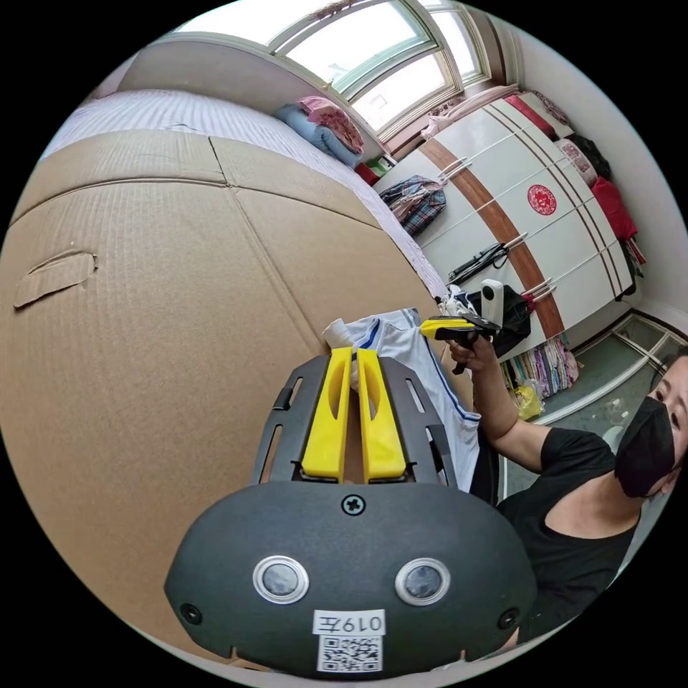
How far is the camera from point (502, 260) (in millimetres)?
2037

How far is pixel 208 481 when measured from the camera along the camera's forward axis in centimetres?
13.4

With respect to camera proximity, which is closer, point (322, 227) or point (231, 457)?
point (231, 457)

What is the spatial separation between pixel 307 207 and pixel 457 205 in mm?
2764

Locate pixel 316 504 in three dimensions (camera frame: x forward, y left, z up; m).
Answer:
(0.047, 0.009, -0.044)

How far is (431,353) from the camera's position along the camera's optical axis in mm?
532

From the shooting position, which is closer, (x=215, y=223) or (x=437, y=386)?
(x=215, y=223)

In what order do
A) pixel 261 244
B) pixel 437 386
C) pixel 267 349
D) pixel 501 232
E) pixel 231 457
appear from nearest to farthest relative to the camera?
pixel 231 457 < pixel 267 349 < pixel 261 244 < pixel 437 386 < pixel 501 232

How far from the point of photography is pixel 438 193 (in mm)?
2063

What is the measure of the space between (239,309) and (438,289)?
1520mm

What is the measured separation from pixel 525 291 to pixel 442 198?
1.678 metres

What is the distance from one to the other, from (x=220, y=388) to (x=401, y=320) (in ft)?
1.554

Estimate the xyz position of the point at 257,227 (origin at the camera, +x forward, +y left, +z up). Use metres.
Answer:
(0.328, 0.177, 0.240)

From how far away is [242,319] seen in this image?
235 mm

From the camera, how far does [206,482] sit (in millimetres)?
133

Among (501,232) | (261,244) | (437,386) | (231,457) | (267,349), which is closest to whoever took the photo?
(231,457)

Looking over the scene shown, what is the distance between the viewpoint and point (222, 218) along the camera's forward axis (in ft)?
0.897

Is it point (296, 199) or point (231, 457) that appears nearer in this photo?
point (231, 457)

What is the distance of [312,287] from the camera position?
361 mm

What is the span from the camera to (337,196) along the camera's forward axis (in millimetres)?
775

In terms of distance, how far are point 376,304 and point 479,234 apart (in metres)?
2.749

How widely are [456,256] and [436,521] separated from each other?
3.100 m

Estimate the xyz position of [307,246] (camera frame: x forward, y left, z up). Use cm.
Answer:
(41.6, 9.1, 23.6)
